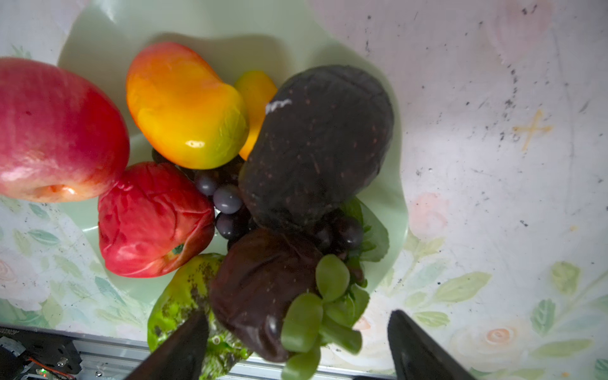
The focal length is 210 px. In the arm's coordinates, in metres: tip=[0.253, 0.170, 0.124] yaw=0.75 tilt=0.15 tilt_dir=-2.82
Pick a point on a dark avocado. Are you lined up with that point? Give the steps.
Dark avocado: at (319, 151)
Where the gripper would land: (295, 323)
Gap right in the image: about 0.007 m
Gap up in the image: about 0.066 m
Image right, in the arm's axes = (cos(yaw), sin(yaw)) = (cos(0.75), sin(0.75)) = (0.732, 0.682)
Image up, in the arm's axes = (-sin(yaw), cos(yaw)) = (-0.682, 0.732)
Move = gap right * image right + gap up * image up = 0.007 * (0.732, 0.682) + 0.066 * (-0.682, 0.732) = (-0.040, 0.053) m
Goal = tip + move = (0.253, 0.170) + (-0.040, 0.053) = (0.213, 0.223) m
Length of the move = sqrt((-0.040)^2 + 0.053^2) = 0.066 m
Lined up (within 0.02 m)? 0.066 >= 0.02, so no
